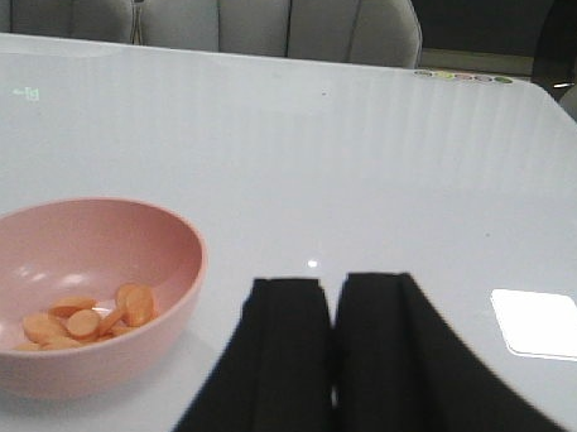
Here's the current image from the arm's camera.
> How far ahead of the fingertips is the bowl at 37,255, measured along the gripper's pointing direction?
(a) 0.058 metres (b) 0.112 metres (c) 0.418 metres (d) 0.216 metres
d
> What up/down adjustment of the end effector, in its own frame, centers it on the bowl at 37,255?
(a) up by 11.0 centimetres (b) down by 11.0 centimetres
b
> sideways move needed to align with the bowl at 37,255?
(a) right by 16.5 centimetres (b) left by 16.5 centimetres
b
